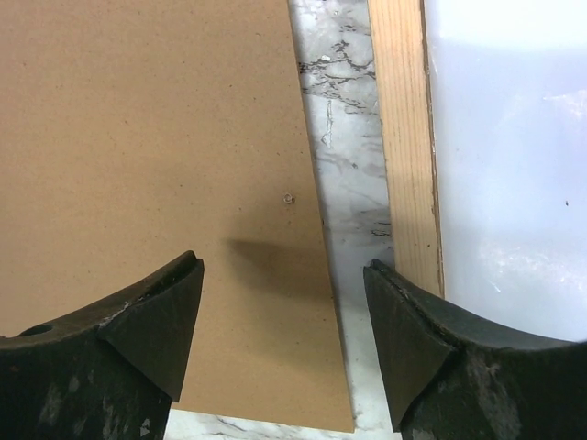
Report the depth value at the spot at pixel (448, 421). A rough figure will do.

That's 0.07 meters.

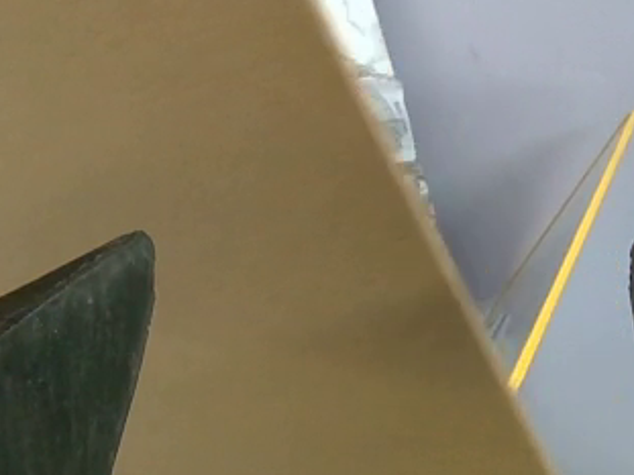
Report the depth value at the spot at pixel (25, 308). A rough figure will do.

That's 0.11 meters.

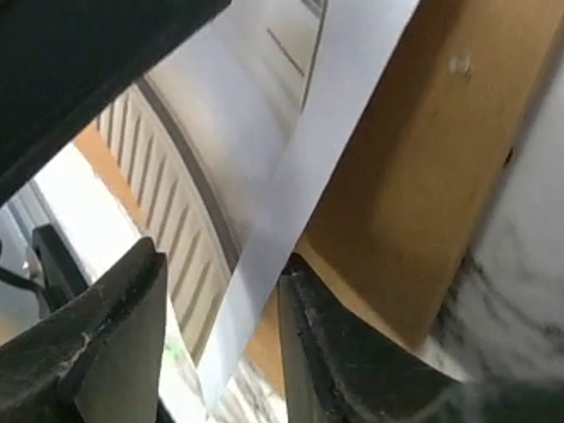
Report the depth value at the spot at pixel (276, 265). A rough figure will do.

That's 0.16 meters.

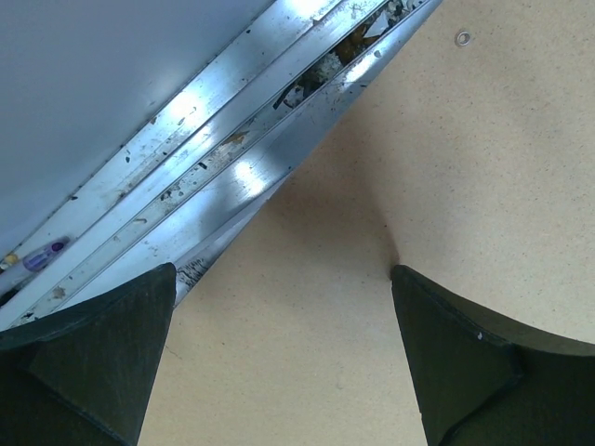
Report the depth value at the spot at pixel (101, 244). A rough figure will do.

That's 0.18 meters.

